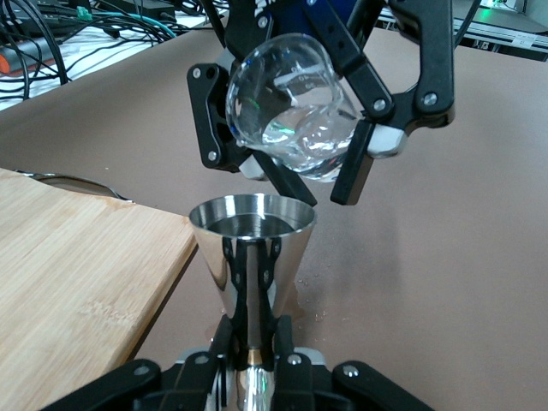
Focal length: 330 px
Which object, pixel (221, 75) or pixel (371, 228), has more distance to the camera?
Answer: Pixel (371, 228) sits farther back.
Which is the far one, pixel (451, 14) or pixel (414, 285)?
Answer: Probably pixel (414, 285).
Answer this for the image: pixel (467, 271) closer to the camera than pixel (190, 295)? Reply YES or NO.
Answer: NO
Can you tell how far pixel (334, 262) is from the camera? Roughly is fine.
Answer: Roughly 266 millimeters from the viewpoint.
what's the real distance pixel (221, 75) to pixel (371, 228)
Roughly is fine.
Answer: Close to 188 millimeters.
